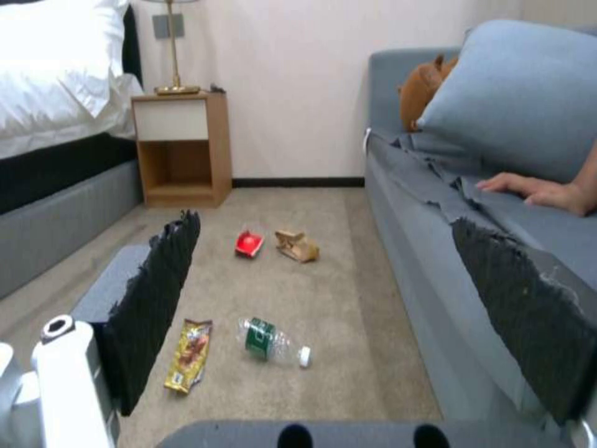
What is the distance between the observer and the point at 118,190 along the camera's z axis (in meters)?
1.48

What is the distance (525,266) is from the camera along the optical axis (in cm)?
8.9

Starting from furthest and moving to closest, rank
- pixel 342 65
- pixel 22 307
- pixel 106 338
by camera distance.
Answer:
pixel 342 65, pixel 22 307, pixel 106 338

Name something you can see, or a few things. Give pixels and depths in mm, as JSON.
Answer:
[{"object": "bottle", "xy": [272, 340], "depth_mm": 697}]

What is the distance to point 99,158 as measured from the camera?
1.39 meters

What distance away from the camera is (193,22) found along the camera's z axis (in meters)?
1.72

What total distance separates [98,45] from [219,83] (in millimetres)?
604

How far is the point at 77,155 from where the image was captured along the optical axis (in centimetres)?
125.7

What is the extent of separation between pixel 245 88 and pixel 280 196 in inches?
20.49

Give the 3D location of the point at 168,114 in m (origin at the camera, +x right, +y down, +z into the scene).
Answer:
(-0.646, -0.414, 1.493)

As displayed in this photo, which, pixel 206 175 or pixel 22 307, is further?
pixel 206 175

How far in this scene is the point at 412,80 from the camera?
124.8 cm

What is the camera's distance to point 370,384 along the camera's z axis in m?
0.66

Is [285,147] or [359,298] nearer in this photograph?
[359,298]

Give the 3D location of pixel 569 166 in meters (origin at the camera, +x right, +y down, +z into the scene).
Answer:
(0.536, -0.088, 0.594)

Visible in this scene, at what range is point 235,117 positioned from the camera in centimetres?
181.6

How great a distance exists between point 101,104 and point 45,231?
1.434 ft

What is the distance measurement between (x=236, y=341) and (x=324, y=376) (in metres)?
0.24
